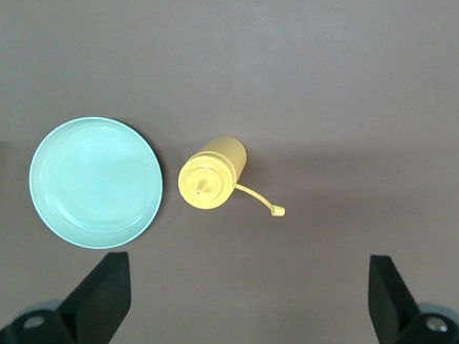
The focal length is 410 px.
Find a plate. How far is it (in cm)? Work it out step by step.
Position in the image: (95, 175)
Edge pixels: (30, 183), (161, 183)
Span in the image = 161 - 30 = 131 px
Actual span ≈ 19.6 cm
Depth = focal length · actual span / span in the image = 410 · 19.6 / 131 = 61.3 cm
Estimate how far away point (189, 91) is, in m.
0.61
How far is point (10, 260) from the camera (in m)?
0.64
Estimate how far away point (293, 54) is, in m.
0.61
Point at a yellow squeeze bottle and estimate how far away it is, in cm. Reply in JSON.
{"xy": [208, 177], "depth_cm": 44.7}
